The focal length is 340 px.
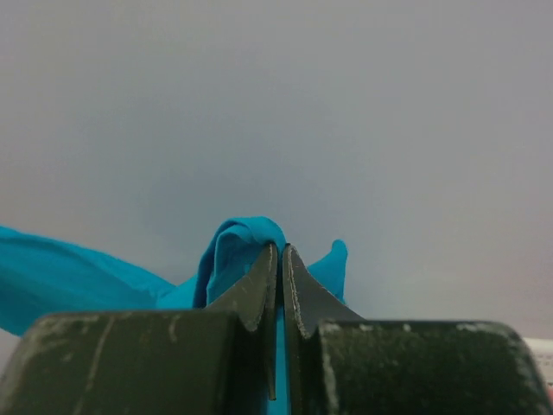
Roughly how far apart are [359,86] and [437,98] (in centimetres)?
7.3

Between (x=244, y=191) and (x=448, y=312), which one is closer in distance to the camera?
(x=244, y=191)

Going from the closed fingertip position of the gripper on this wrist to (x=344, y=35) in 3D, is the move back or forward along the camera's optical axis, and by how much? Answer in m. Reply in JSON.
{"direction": "forward", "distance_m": 0.148}

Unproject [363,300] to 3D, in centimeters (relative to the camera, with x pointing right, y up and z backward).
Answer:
(12.7, -13.9, -54.1)

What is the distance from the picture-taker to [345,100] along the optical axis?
336mm

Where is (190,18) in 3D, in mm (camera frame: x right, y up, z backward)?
(-88, 184, -318)

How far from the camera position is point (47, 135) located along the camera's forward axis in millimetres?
464

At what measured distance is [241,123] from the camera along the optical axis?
1.247 feet

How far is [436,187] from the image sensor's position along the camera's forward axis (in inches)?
14.77

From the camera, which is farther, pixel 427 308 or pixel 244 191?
pixel 427 308

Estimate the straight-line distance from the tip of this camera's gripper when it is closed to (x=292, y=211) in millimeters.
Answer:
301

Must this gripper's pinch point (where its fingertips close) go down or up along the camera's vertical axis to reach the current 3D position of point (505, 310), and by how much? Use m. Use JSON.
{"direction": "down", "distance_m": 0.123}

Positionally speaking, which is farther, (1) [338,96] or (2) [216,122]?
(2) [216,122]

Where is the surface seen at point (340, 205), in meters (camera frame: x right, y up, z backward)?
(0.071, 0.009, -0.424)

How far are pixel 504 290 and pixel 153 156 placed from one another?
50.3cm

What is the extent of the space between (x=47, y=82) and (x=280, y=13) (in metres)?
0.303

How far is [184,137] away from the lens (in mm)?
410

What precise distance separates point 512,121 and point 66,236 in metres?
0.700

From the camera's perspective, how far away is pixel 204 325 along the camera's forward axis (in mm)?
33

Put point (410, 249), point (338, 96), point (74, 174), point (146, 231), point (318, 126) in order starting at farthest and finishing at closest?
1. point (146, 231)
2. point (74, 174)
3. point (410, 249)
4. point (318, 126)
5. point (338, 96)

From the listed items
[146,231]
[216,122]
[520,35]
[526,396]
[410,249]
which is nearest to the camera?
[526,396]

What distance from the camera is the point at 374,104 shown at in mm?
331

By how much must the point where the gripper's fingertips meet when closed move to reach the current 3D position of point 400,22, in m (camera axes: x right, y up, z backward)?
(0.099, 0.177, -0.132)

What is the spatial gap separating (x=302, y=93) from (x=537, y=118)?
0.218 meters

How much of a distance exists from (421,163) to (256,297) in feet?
1.056

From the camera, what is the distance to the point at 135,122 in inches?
16.30

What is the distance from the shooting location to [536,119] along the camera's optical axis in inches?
12.08
